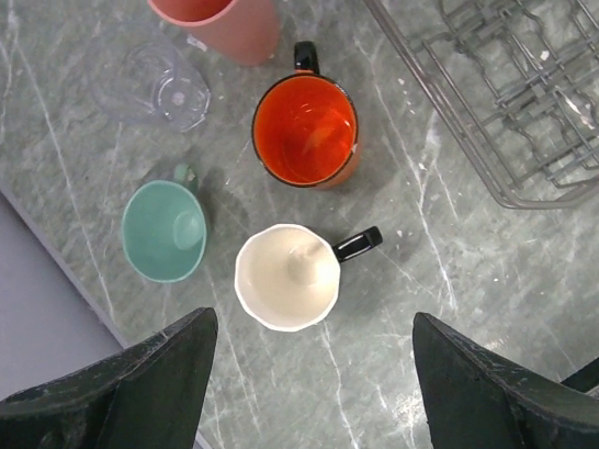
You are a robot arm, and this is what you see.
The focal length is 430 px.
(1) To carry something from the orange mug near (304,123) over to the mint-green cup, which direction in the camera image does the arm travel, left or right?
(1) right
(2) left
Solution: 2
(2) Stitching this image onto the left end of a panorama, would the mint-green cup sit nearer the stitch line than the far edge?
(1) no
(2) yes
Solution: 1
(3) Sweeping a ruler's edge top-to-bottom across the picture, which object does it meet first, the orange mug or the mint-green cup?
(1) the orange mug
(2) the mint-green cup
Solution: 1
